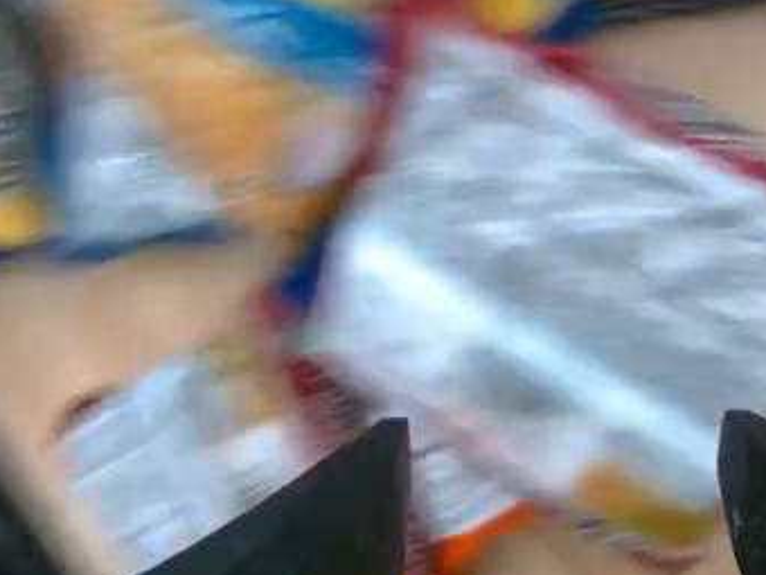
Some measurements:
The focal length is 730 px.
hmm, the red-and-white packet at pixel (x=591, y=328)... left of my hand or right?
It's right for the red-and-white packet at pixel (x=591, y=328).
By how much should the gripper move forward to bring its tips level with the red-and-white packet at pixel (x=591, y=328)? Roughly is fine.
3 inches more.
